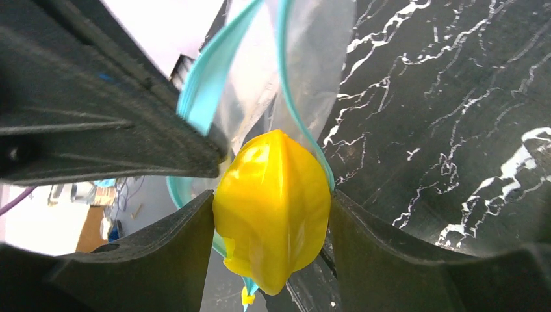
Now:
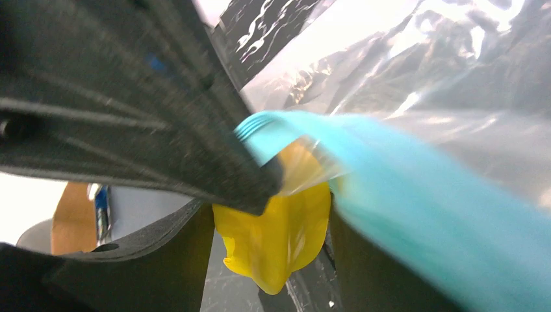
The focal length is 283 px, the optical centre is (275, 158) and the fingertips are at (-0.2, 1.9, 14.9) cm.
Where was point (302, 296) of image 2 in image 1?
[306, 301]
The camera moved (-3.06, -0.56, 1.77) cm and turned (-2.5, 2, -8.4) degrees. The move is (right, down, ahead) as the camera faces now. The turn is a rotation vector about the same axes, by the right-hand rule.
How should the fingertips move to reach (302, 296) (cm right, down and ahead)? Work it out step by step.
In image 1: (306, 301)
Lens distortion: small
Without the rotation = (306, 301) rotated by (2.5, -2, 8.4) degrees = (276, 288)
Disparity in x = 276 - 302 = -26 px
Pixels from centre = 276 - 275 = 1 px
Depth = (focal length * move right - pixels from centre * move ahead) / disparity = (283 * (-3.06) - 1 * 1.77) / (-26) = (-865.98 - 1.77) / (-26) = -867.75 / (-26) = 33.4 cm
Right of the camera = (x - centre x) * depth / focal length = (302 - 275) * 33.4 / 283 = 3.2 cm
Down from the camera = (y - centre y) * depth / focal length = (296 - 158) * 33.4 / 283 = 16.3 cm
Offset = (right, down, depth) - fingertips = (3.2, 16.3, 33.4) - (-0.2, 1.9, 14.9) = (3.4, 14.4, 18.5) cm
Would the fingertips close on that exact spot? no
